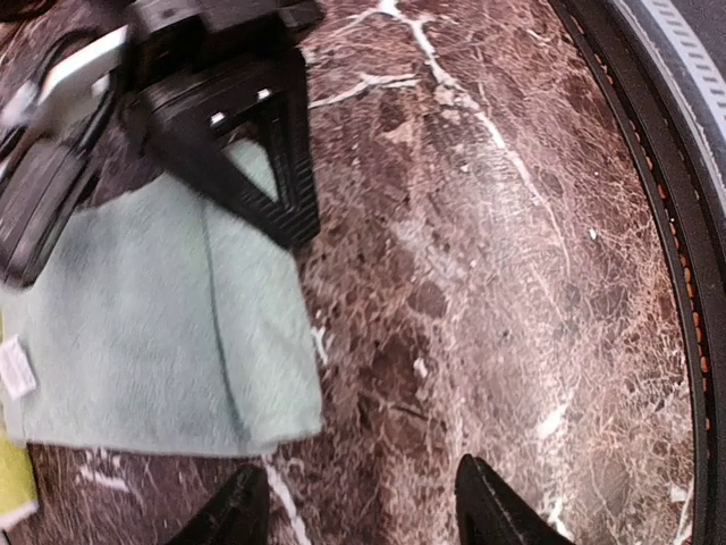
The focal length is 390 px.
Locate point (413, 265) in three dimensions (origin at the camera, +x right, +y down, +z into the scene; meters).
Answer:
(0.027, -0.004, 0.172)

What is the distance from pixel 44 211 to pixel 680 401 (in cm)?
27.5

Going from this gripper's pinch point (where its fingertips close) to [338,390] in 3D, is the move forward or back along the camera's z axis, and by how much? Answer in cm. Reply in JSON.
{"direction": "forward", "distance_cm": 7.1}

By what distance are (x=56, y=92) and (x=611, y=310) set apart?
239mm

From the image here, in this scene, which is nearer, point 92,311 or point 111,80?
point 111,80

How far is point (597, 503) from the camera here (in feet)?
0.443

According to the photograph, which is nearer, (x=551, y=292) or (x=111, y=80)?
(x=111, y=80)

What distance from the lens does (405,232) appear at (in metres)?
0.175

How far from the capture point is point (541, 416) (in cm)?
14.9

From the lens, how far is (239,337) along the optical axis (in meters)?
0.149

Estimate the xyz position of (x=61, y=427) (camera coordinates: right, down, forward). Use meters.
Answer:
(-0.164, 0.086, 0.165)

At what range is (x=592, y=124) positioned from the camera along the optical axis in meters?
0.175

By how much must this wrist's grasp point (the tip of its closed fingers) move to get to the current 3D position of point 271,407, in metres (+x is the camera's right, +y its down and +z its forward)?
(-0.034, -0.003, 0.050)

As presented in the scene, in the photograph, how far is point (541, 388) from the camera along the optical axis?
0.498 ft

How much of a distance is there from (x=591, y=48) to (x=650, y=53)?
4.9cm

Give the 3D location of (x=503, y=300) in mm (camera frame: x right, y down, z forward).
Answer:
(66, 12, 163)

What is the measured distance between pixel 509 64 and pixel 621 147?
3.08 inches

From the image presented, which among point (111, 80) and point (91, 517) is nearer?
point (111, 80)

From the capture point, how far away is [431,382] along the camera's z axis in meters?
0.159

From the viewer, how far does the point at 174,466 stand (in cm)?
16.5

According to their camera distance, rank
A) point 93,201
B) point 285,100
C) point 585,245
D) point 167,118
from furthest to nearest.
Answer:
1. point 93,201
2. point 585,245
3. point 285,100
4. point 167,118

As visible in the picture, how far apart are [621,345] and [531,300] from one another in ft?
0.169

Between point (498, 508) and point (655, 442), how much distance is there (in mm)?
142

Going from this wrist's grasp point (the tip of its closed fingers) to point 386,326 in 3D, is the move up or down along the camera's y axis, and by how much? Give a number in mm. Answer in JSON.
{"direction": "up", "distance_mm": 31}

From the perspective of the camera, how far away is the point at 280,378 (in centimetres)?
14.5

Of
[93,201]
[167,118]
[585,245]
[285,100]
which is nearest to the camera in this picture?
[167,118]

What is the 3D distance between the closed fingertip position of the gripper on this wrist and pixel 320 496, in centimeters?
7.8
